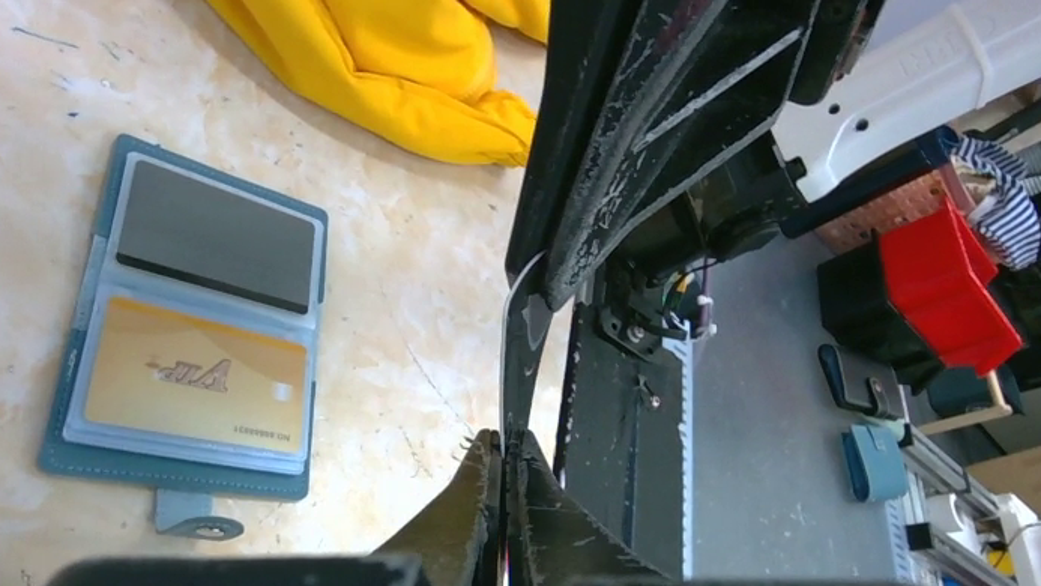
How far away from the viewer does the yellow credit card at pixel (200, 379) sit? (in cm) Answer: 27.3 centimeters
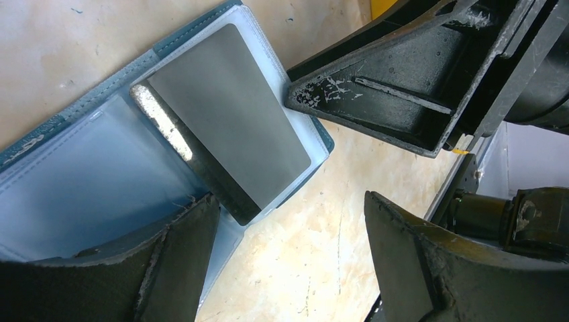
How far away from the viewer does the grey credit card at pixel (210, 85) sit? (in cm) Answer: 13.0 centimeters
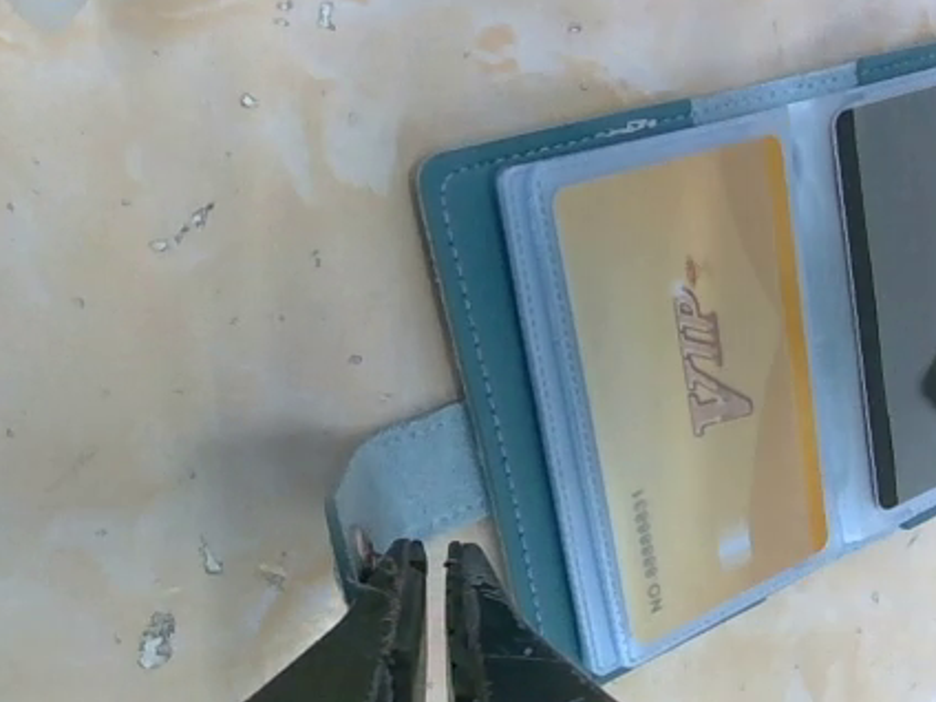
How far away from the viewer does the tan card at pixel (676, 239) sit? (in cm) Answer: 17.0 centimeters
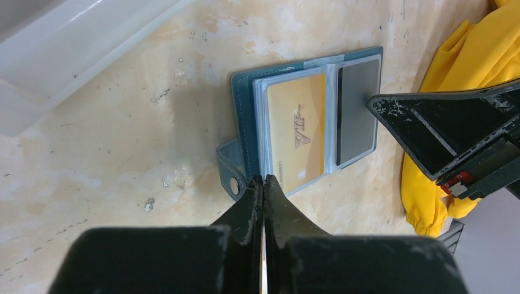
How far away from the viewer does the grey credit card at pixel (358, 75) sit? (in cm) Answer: 21.2 centimeters
